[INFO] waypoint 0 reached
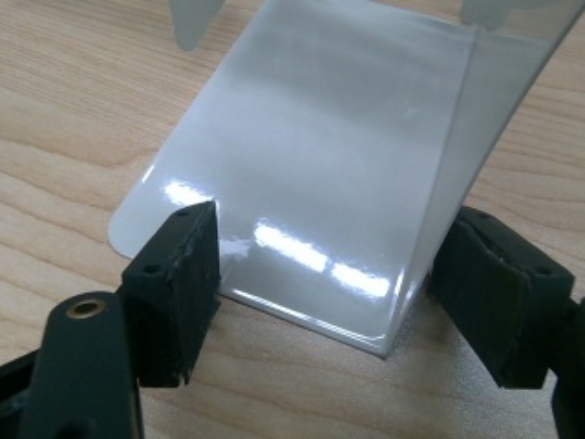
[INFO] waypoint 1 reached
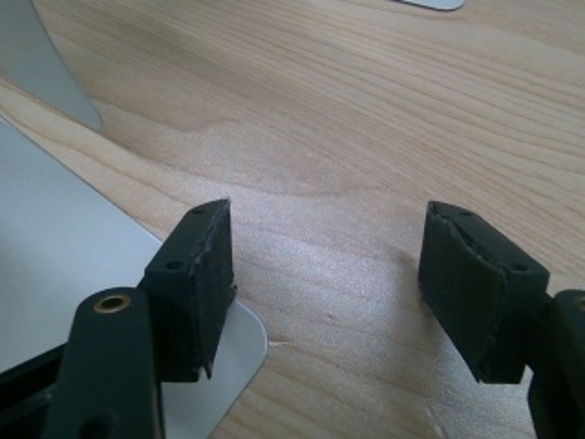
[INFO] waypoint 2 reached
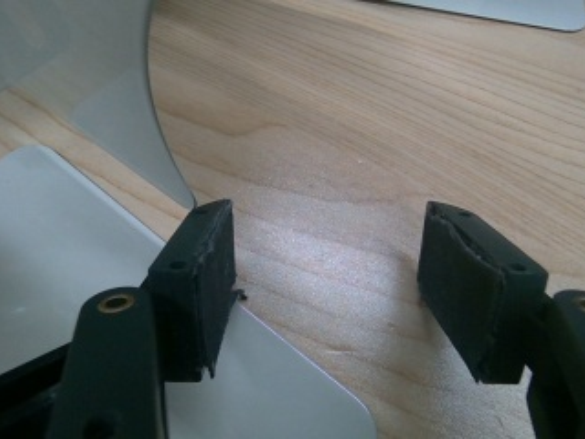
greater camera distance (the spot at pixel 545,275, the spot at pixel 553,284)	spot at pixel 553,284
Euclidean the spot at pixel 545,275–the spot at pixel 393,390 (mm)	47
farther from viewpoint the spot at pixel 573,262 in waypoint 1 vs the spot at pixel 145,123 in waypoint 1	spot at pixel 145,123 in waypoint 1
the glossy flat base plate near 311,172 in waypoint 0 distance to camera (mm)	126
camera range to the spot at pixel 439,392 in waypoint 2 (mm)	94
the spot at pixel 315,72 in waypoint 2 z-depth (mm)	148
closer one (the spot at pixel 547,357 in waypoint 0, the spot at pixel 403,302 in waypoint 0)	spot at pixel 547,357 in waypoint 0
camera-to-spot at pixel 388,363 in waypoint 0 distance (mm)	98
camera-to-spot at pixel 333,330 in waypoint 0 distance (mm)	101
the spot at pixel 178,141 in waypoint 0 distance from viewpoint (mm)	133
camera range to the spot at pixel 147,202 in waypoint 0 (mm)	121
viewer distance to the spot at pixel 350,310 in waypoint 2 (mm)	104
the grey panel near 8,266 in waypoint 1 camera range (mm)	111
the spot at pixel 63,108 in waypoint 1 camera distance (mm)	139
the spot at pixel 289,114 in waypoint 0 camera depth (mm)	138
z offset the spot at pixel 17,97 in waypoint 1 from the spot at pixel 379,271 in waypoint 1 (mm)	32
